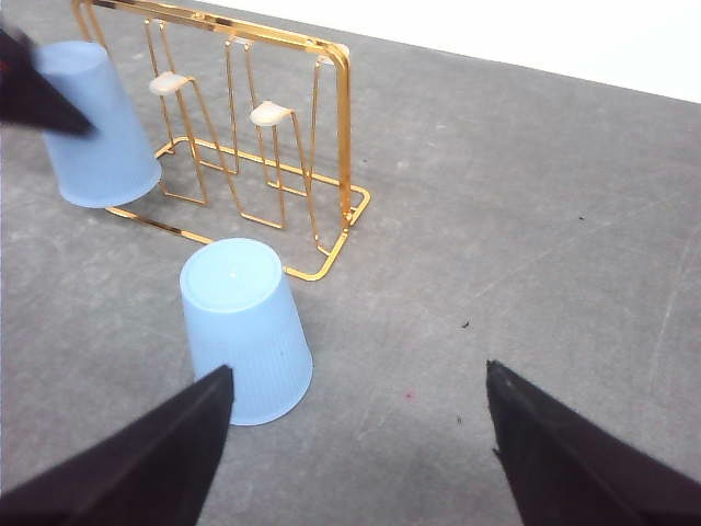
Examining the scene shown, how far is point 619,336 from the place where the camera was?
1.268ft

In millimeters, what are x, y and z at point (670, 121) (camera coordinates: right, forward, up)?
(373, 596, 169)

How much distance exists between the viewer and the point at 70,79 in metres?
0.341

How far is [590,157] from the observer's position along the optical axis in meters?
0.543

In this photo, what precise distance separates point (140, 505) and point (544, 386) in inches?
12.89

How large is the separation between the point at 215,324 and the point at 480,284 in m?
0.235

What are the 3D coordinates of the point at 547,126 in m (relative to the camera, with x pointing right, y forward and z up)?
(0.219, 0.581, 0.158)

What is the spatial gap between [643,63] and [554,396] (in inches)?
19.27

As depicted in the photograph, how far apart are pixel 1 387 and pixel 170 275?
13.8cm

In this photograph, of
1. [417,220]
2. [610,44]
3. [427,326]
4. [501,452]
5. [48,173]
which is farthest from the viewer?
[610,44]

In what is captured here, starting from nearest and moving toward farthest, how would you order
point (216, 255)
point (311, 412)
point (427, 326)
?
point (216, 255) < point (311, 412) < point (427, 326)

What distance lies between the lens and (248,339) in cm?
27.7

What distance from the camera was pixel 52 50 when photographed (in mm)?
355

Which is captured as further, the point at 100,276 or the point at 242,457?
the point at 100,276

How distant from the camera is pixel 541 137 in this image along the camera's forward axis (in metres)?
0.565

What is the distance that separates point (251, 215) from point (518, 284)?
25.0 cm

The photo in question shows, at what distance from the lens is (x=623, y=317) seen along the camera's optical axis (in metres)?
0.399

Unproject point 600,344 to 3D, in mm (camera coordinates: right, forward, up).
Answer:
(184, 381, -64)

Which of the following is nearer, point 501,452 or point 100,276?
point 501,452

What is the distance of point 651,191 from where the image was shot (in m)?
0.506

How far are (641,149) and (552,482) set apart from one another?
0.566 meters

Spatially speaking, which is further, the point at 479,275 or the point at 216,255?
the point at 479,275

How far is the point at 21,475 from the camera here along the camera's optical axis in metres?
0.305
